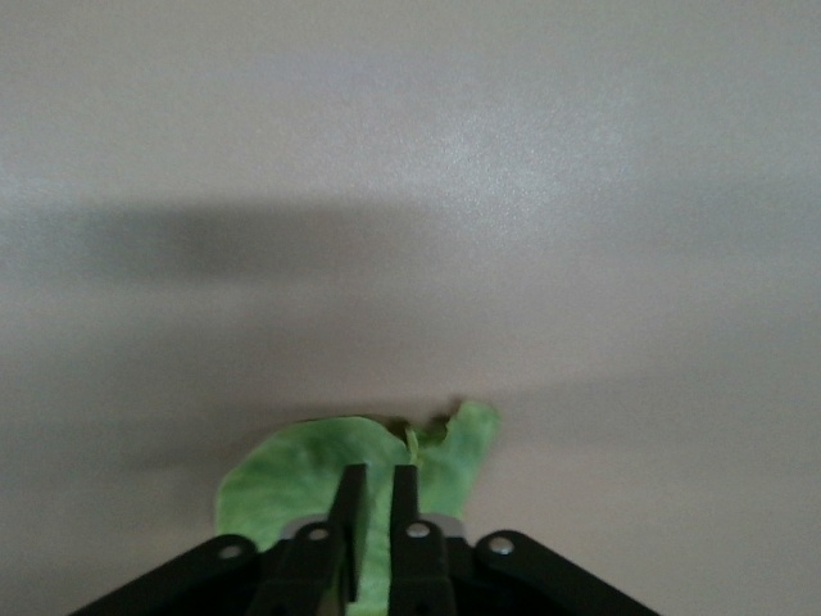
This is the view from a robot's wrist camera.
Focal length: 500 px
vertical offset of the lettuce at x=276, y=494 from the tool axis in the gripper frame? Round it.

The gripper should go 2 cm down.

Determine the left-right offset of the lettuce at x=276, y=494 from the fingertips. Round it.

It's 5 cm to the left.

